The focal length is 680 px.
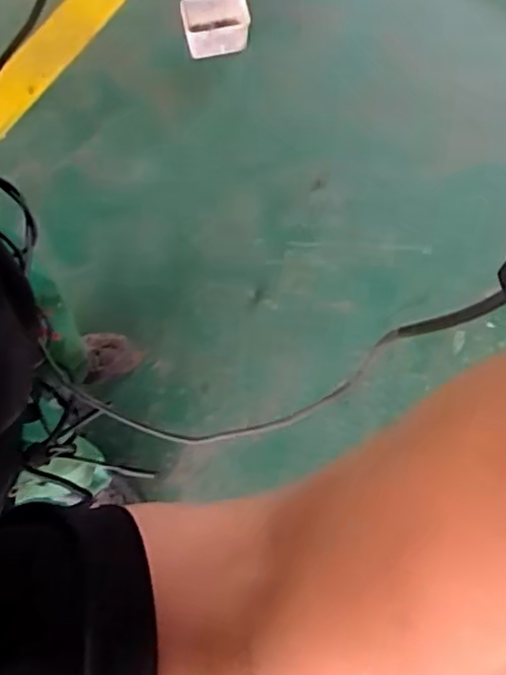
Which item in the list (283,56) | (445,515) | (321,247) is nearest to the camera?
(445,515)

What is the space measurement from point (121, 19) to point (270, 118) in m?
0.43

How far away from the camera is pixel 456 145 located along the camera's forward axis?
1.66 meters

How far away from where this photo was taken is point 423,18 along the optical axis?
1.77 meters

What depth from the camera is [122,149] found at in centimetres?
163.1

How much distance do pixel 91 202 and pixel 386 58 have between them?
83.9 cm

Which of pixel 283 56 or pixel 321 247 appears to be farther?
pixel 283 56

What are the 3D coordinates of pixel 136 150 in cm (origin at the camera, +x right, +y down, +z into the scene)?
(-27.7, -44.3, 163.3)

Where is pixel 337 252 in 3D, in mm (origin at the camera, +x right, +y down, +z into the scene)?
(200, -199, 1601)

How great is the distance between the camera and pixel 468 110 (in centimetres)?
168.6

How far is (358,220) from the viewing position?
1616 mm

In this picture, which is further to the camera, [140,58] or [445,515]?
[140,58]

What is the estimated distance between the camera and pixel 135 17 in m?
1.70

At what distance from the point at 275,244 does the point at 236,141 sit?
0.28 meters

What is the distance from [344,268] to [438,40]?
26.70 inches

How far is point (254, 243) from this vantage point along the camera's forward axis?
1.61 metres

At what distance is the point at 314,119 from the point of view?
1723 millimetres

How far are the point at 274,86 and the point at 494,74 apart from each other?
55.1 cm

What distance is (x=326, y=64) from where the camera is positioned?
1770 mm

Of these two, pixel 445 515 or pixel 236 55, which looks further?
pixel 236 55

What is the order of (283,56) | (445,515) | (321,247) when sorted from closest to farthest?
1. (445,515)
2. (321,247)
3. (283,56)

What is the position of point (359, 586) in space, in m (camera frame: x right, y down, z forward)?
(0.029, 0.067, 0.182)

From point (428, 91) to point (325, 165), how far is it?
337 mm
